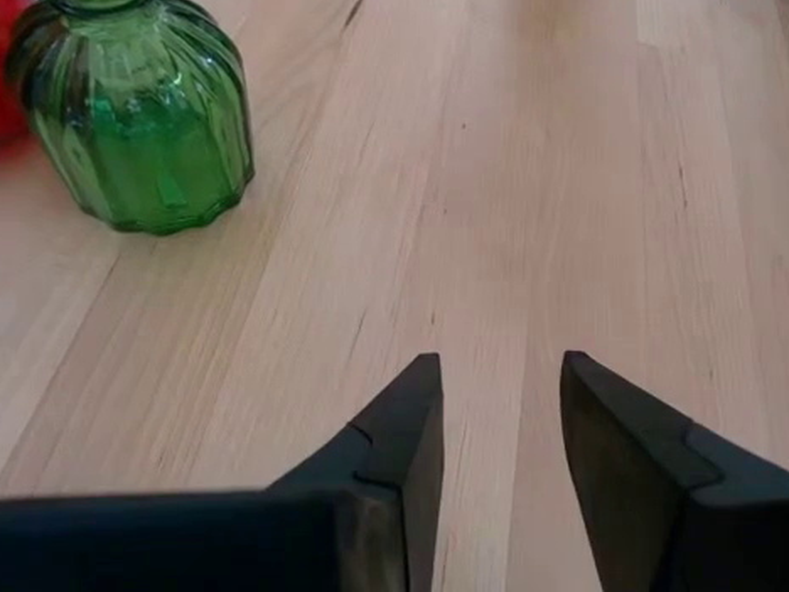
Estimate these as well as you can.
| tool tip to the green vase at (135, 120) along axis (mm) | 64 |
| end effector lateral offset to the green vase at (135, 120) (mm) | left 98 |
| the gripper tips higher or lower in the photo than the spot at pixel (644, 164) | lower |
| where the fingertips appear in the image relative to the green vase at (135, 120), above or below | below |
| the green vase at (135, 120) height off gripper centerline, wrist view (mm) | up 46 |
